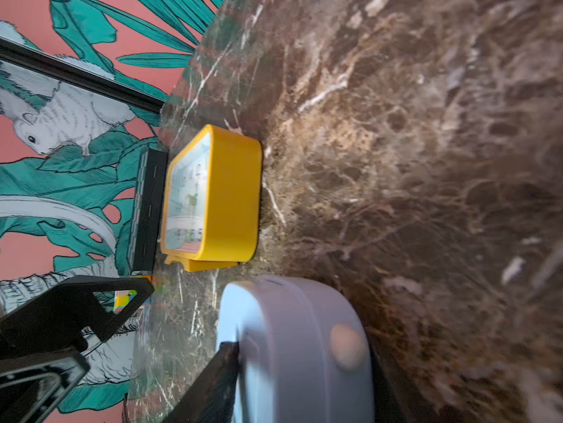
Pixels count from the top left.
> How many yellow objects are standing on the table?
There is one yellow object standing on the table.
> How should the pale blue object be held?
Gently, by its sides.
> Nearer to camera: the point at (297,86), or the point at (59,156)?
The point at (297,86)
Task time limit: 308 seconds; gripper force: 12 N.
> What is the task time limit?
The task time limit is 308 seconds.
> Assess if the yellow clock at (228,198) is at a larger distance from the camera than the point at (410,385).
Yes
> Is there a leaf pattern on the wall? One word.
Yes
> How long would a straight line from the point at (495,29) to the yellow clock at (228,198) be?
About 6.3 inches
